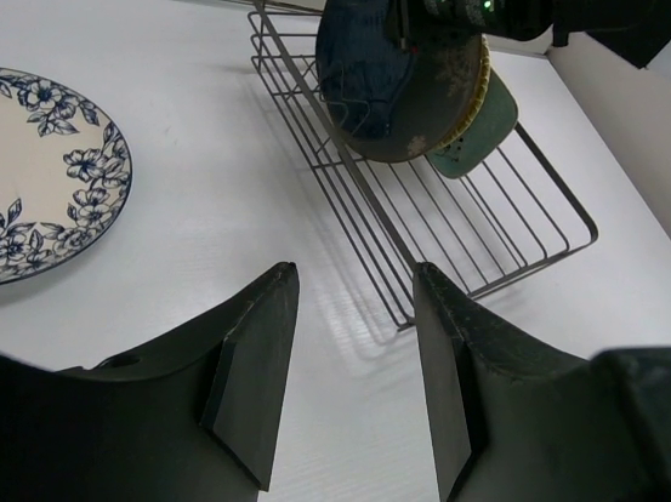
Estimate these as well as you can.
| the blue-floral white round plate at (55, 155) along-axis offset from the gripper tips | 8.7 in |
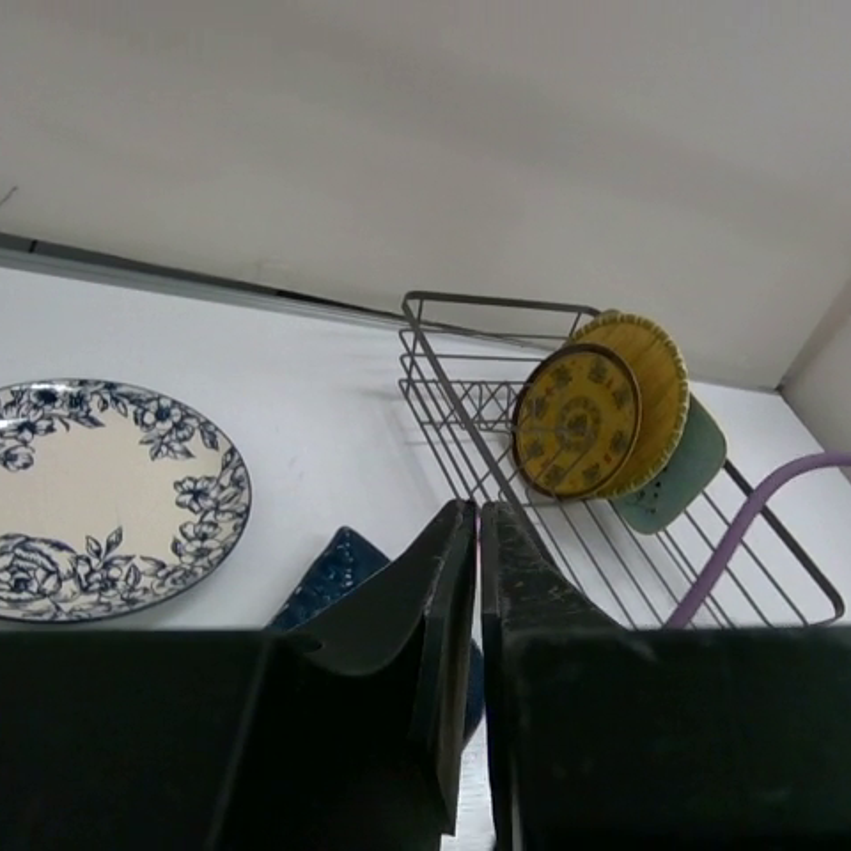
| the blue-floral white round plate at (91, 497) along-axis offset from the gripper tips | 7.4 in |
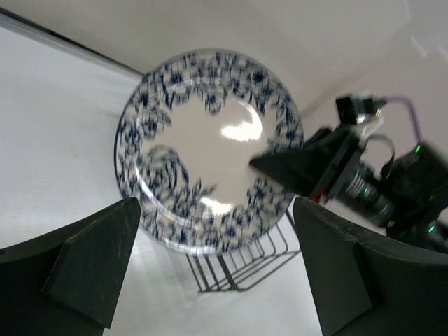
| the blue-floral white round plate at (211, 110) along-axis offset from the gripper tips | 6.1 in |
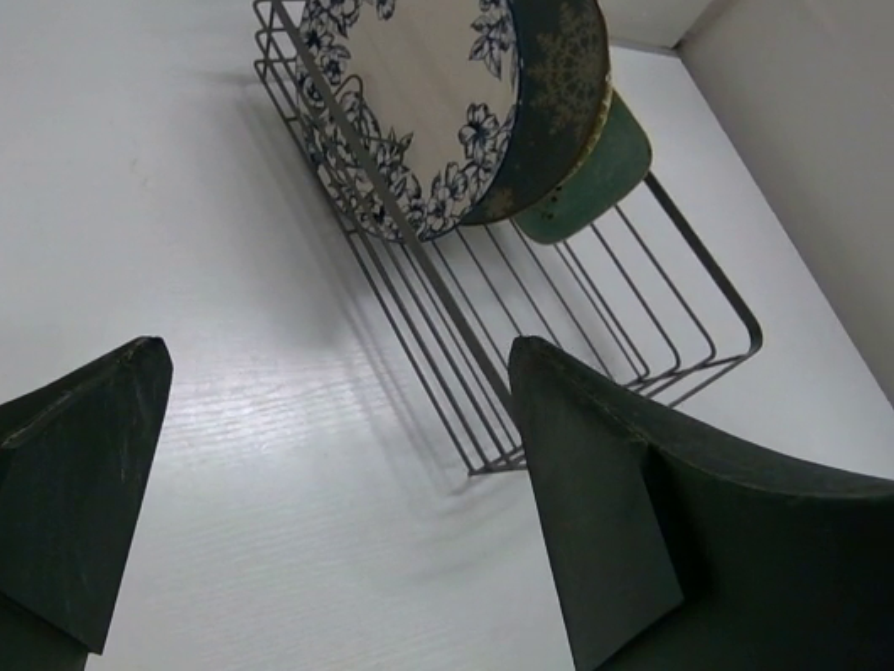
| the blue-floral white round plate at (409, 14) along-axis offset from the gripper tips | 12.0 in |
